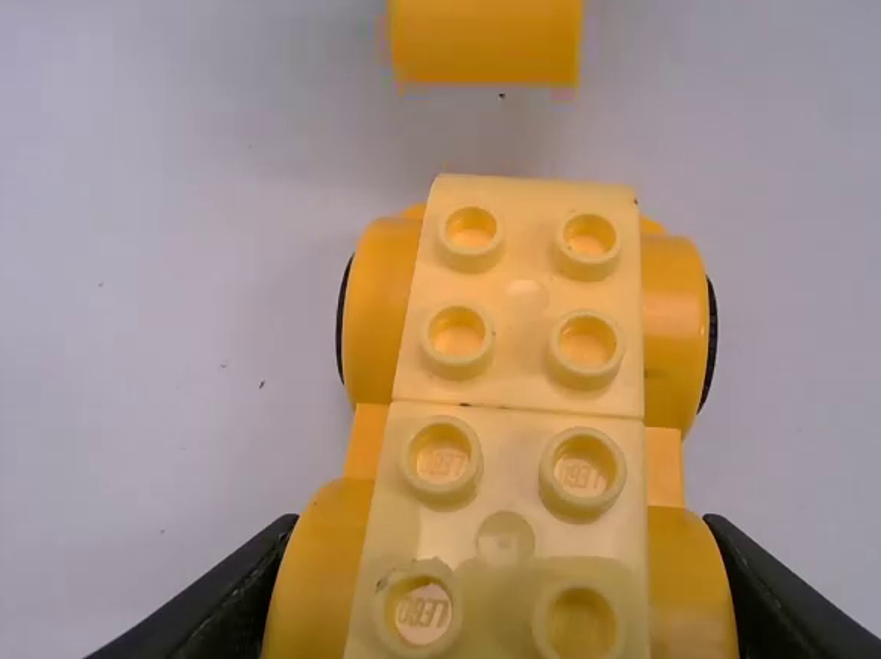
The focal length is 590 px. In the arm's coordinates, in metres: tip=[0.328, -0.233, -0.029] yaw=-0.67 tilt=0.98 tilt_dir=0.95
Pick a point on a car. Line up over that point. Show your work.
Car: at (523, 331)
Where the gripper would land: (493, 550)
Gap right in the picture: about 0.006 m
Gap up in the picture: about 0.021 m
Picture right, in the arm's axes = (cos(yaw), sin(yaw)) = (cos(-0.67), sin(-0.67)) = (0.784, -0.621)
Picture up, in the arm's axes = (-sin(yaw), cos(yaw)) = (0.621, 0.784)
Move = gap right * picture right + gap up * picture up = 0.006 * (0.784, -0.621) + 0.021 * (0.621, 0.784) = (0.018, 0.013) m
Target = tip + move = (0.328, -0.233) + (0.018, 0.013) = (0.346, -0.220) m
Length of the move = sqrt(0.018^2 + 0.013^2) = 0.022 m
Lined up before moving (within 0.02 m)? 0.022 >= 0.02, so no
